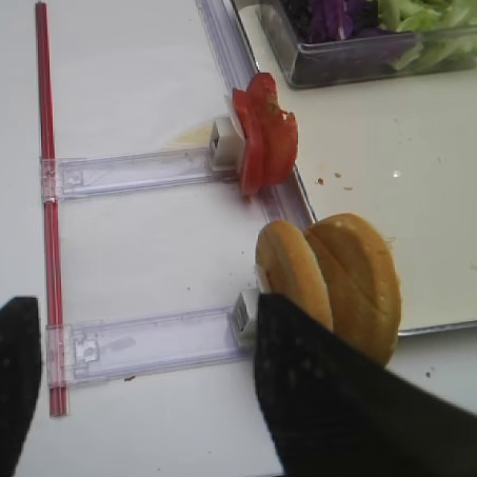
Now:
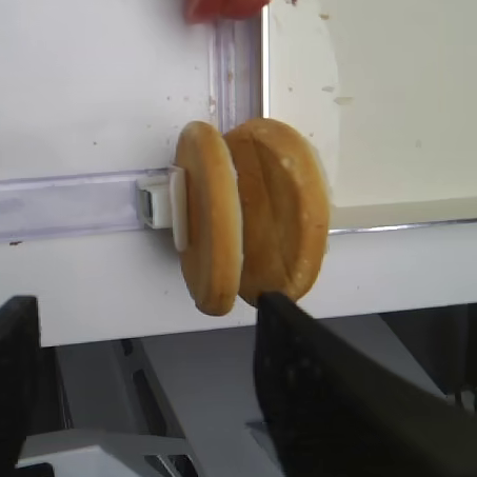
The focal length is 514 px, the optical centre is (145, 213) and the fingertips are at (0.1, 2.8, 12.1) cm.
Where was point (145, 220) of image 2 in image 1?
[240, 335]
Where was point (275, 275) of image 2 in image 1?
[363, 315]
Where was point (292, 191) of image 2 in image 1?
[350, 237]
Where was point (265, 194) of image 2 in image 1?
[335, 261]
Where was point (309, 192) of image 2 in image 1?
[363, 232]
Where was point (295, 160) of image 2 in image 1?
[345, 219]
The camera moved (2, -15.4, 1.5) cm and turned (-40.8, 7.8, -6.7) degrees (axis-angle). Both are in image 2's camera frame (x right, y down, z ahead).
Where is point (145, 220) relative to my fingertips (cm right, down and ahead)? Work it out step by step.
Same point in image 1: (240, 335)
Lens distortion: small
Without the rotation = (240, 335) rotated by (40.8, -7.8, 6.7) degrees = (179, -45)
Disparity in y = -45 - 220 = -265 px
Pixels from centre = -45 - 213 = -258 px
Depth = (focal length × move down - pixels from centre × move ahead) / disparity = (514 × (-15.4) - (-258) × 1.5) / (-265) = (-7915.6 - (-387)) / (-265) = -7528.6 / (-265) = 28.4 cm
Right of the camera = (x - centre x) × depth / focal length = (145 - 145) × 28.4 / 514 = 0.0 cm
Down from the camera = (y - centre y) × depth / focal length = (220 - 213) × 28.4 / 514 = 0.4 cm
Offset = (right, down, depth) - fingertips = (0.0, 0.4, 28.4) - (0.1, 2.8, 12.1) = (-0.1, -2.4, 16.3) cm
Would the fingertips close on that exact spot? no
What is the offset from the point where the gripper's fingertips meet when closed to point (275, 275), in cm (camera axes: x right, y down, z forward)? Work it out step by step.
Same point in image 1: (363, 315)
Lens distortion: small
Without the rotation = (363, 315) rotated by (40.8, -7.8, 6.7) degrees = (310, -49)
Disparity in y = -49 - 275 = -324 px
Pixels from centre = -49 - 213 = -262 px
Depth = (focal length × move down - pixels from centre × move ahead) / disparity = (514 × (-15.4) - (-262) × 1.5) / (-324) = (-7915.6 - (-393)) / (-324) = -7522.6 / (-324) = 23.2 cm
Right of the camera = (x - centre x) × depth / focal length = (275 - 145) × 23.2 / 514 = 5.9 cm
Down from the camera = (y - centre y) × depth / focal length = (275 - 213) × 23.2 / 514 = 2.8 cm
Offset = (right, down, depth) - fingertips = (5.9, 2.8, 23.2) - (0.1, 2.8, 12.1) = (5.8, 0.0, 11.1) cm
Would the fingertips close on that exact spot? no
